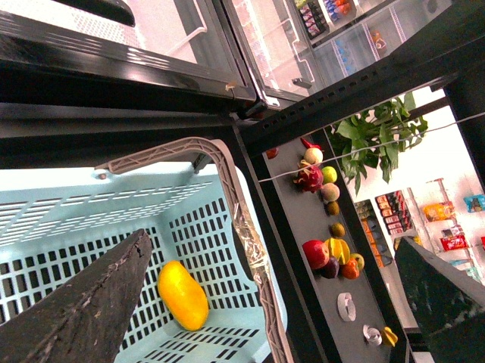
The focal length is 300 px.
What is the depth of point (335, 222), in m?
1.43
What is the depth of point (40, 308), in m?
0.07
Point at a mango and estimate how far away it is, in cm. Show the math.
Location: (182, 294)
Edges: (163, 266), (203, 324)
Size in pixels = sqrt((203 - 163)^2 + (324 - 266)^2) = 70 px
True size ≈ 12.1 cm
Distance from the camera = focal length * true size / size in pixels = 300 * 12.1 / 70 = 51.9 cm
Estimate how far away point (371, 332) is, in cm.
128.9
